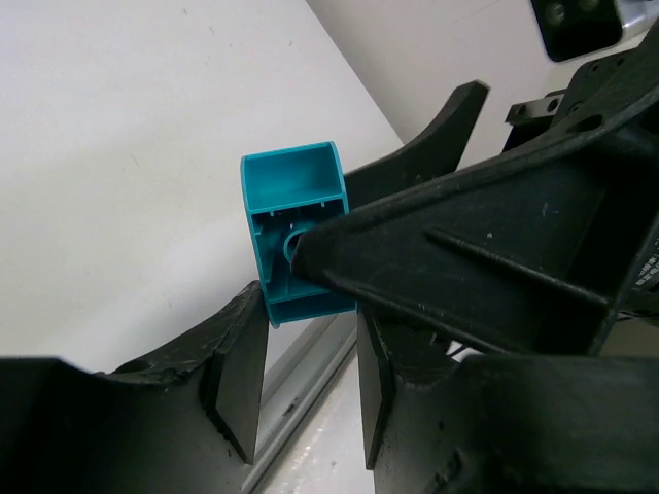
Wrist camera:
Operator: Tell me: the teal brick at [293, 196] or the spot at pixel [651, 295], which is nearer the camera?
Robot: Measured from the camera, the closer of the teal brick at [293, 196] and the spot at pixel [651, 295] is the teal brick at [293, 196].
Operator: Under 40 cm from the camera, the spot at pixel [451, 57]? Yes or no?
Robot: No.
Operator: Which is closest to the camera between the spot at pixel [642, 33] and the spot at pixel [397, 269]?
Robot: Comparing the spot at pixel [642, 33] with the spot at pixel [397, 269], the nearer to the camera is the spot at pixel [397, 269].
Operator: How long would a straight line from the teal brick at [293, 196] to the spot at pixel [397, 269] be?
Robot: distance from the teal brick at [293, 196] to the spot at pixel [397, 269] is roughly 4.5 cm
